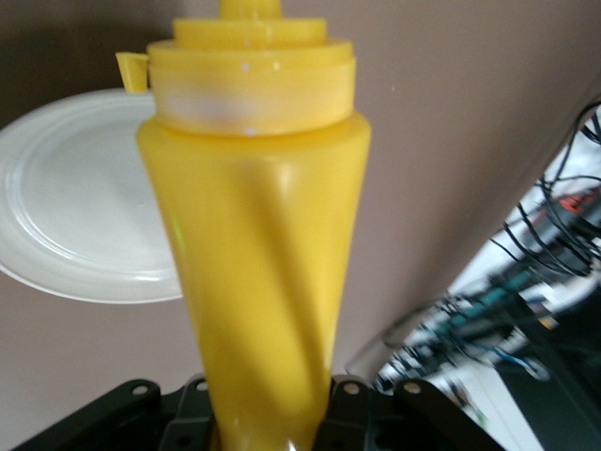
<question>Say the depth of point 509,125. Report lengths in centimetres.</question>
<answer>About 38.3cm from the camera.</answer>
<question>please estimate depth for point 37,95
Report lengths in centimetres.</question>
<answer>That's 18.8cm.</answer>
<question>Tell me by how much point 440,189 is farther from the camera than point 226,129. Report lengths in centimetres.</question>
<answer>Just about 35.8cm.</answer>
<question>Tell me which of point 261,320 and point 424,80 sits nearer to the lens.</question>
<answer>Point 261,320 sits closer.</answer>
